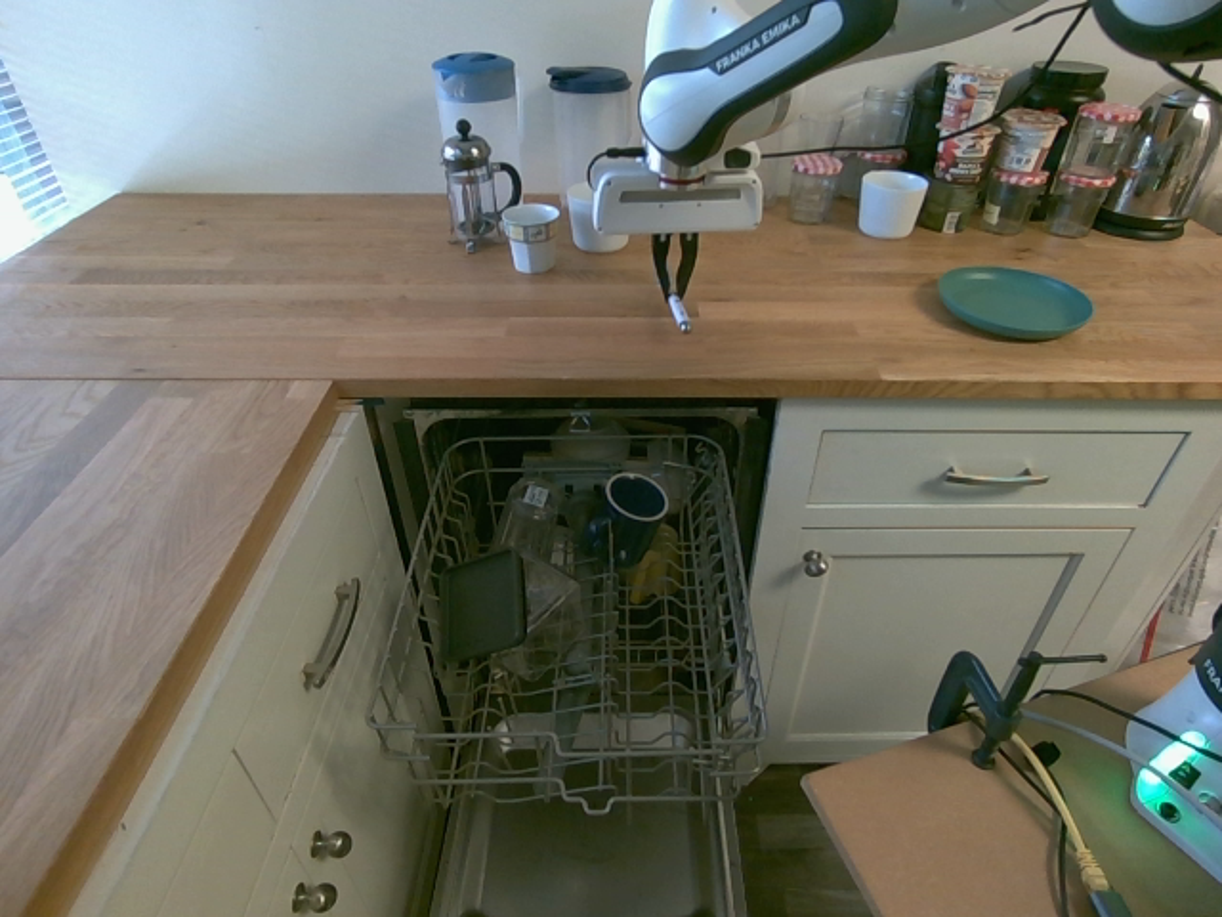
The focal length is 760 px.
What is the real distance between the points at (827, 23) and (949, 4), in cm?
8.4
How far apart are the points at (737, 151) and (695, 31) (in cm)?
13.4
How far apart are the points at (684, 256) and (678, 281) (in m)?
0.03
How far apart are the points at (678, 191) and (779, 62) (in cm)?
27.6
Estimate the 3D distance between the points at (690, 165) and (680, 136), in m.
0.03
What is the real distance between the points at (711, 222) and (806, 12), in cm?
33.1
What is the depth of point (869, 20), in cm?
55.4
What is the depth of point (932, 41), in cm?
57.6
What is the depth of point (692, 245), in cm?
92.6
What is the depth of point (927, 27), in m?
0.56
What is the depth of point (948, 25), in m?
0.56
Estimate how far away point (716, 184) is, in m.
0.87
